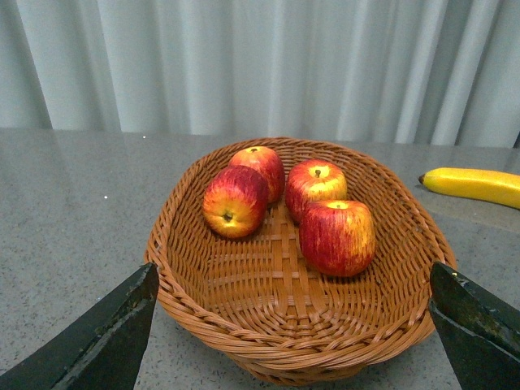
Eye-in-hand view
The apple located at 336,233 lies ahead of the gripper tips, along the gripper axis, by 13.5 cm.
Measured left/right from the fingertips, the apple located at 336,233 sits 5.3 cm to the right.
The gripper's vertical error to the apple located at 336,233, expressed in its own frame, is 8.5 cm down.
